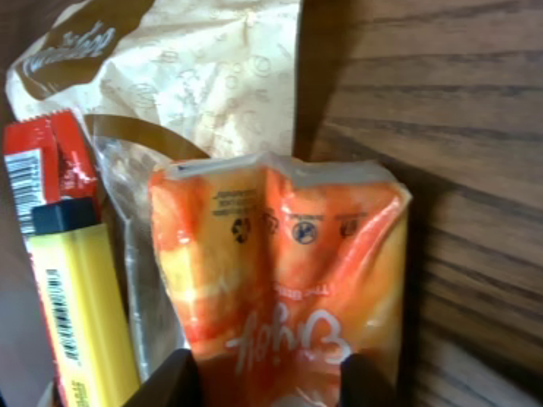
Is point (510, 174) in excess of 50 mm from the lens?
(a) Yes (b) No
a
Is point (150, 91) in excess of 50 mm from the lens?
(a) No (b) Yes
b
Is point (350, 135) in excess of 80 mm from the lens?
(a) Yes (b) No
a
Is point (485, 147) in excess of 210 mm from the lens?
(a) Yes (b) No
b
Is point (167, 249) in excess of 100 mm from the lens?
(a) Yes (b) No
b
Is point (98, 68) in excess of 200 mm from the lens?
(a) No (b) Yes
a
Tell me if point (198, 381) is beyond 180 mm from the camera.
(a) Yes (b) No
b
